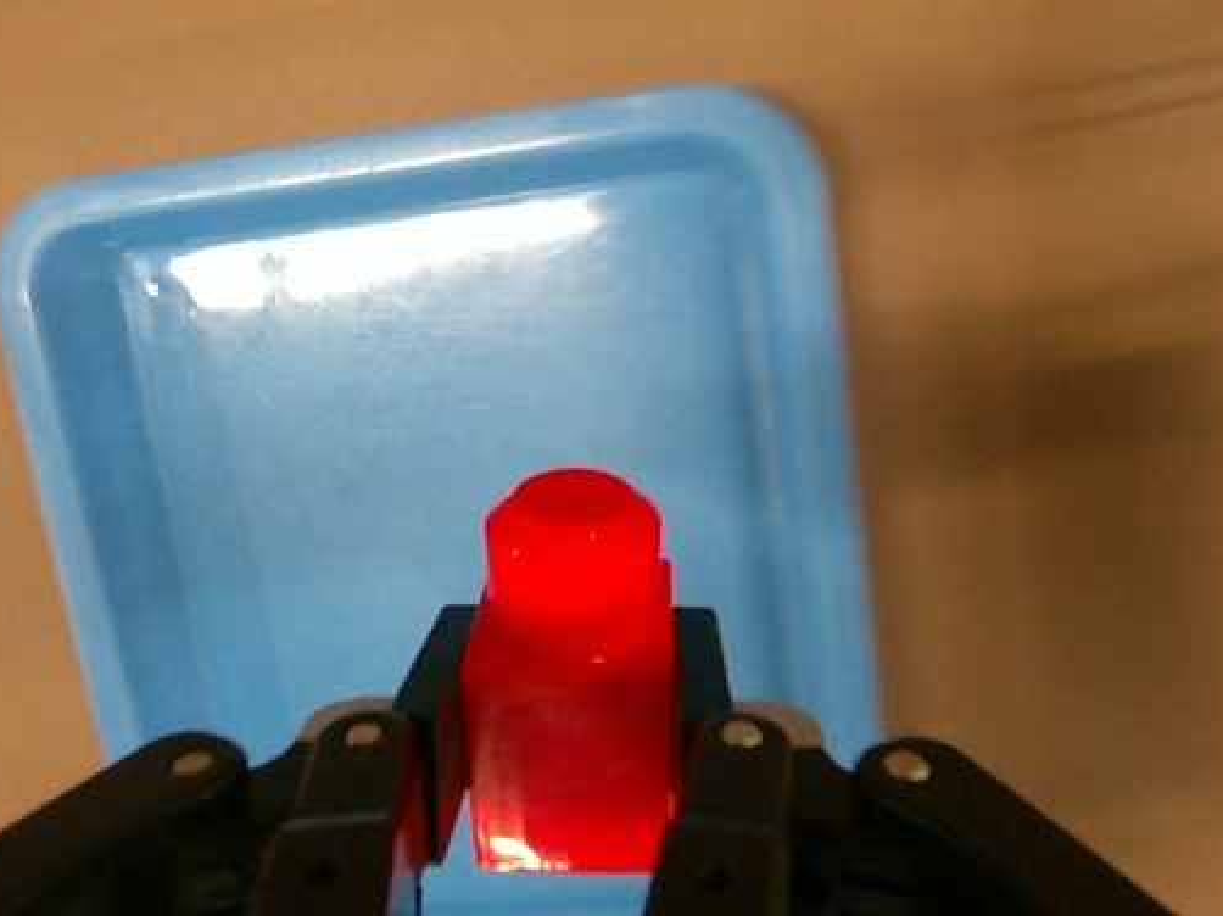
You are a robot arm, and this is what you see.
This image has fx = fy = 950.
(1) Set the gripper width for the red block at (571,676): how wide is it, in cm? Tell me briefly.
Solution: The real width of the red block at (571,676) is roughly 3.0 cm.
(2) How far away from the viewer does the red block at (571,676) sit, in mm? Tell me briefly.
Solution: The red block at (571,676) is at a depth of 131 mm.
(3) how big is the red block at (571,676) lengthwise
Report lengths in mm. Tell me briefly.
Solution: Judging from the image, the red block at (571,676) is about 58 mm long.
